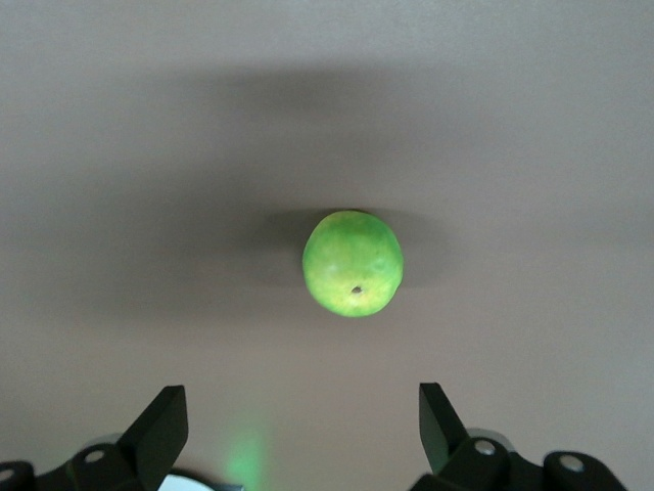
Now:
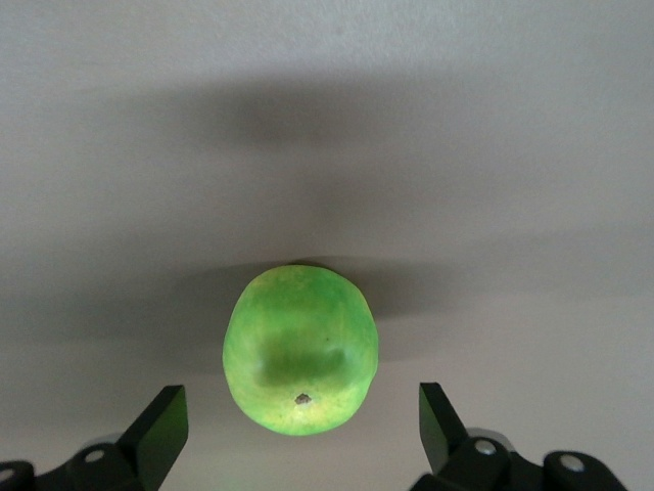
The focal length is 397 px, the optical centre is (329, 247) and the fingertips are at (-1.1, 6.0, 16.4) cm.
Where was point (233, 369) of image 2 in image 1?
[315, 268]
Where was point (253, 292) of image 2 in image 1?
[328, 223]
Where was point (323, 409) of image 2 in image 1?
[368, 298]
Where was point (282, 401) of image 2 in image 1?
[345, 289]
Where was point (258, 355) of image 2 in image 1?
[333, 259]
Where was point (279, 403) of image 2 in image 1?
[342, 290]
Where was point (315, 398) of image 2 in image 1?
[364, 290]
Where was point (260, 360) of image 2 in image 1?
[334, 263]
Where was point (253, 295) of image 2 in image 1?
[329, 225]
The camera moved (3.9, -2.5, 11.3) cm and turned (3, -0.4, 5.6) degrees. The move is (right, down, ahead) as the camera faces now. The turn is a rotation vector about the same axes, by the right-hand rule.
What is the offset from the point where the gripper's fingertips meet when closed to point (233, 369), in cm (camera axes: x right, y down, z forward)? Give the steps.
Same point in image 1: (315, 268)
Lens distortion: small
With the camera's turn undone = (315, 268) rotated by (-3, 0.4, -5.6) degrees = (321, 290)
Parallax in x = 321 - 233 = 88 px
Pixels from centre = 321 - 329 = -8 px
Depth = (focal length * move right - pixels from centre * move ahead) / parallax = (397 * 3.9 - (-8) * 11.3) / 88 = (1548.3 - (-90.4)) / 88 = 1638.7 / 88 = 18.6 cm
Right of the camera = (x - centre x) * depth / focal length = (233 - 329) * 18.6 / 397 = -4.5 cm
Down from the camera = (y - centre y) * depth / focal length = (369 - 247) * 18.6 / 397 = 5.7 cm
Offset = (right, down, depth) - fingertips = (-4.5, 5.7, 18.6) - (-1.1, 6.0, 16.4) = (-3.4, -0.3, 2.2) cm
Would the fingertips close on that exact spot? no
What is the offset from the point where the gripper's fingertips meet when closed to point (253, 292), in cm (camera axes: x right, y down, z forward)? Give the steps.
Same point in image 1: (328, 223)
Lens distortion: small
With the camera's turn undone = (328, 223) rotated by (-3, 0.4, -5.6) degrees = (329, 244)
Parallax in x = 329 - 253 = 76 px
Pixels from centre = 329 - 329 = 0 px
Depth = (focal length * move right - pixels from centre * move ahead) / parallax = (397 * 3.9 - 0 * 11.3) / 76 = (1548.3 - 0) / 76 = 1548.3 / 76 = 20.4 cm
Right of the camera = (x - centre x) * depth / focal length = (253 - 329) * 20.4 / 397 = -3.9 cm
Down from the camera = (y - centre y) * depth / focal length = (292 - 247) * 20.4 / 397 = 2.3 cm
Offset = (right, down, depth) - fingertips = (-3.9, 2.3, 20.4) - (-1.1, 6.0, 16.4) = (-2.8, -3.7, 4.0) cm
Would the fingertips close on that exact spot? no
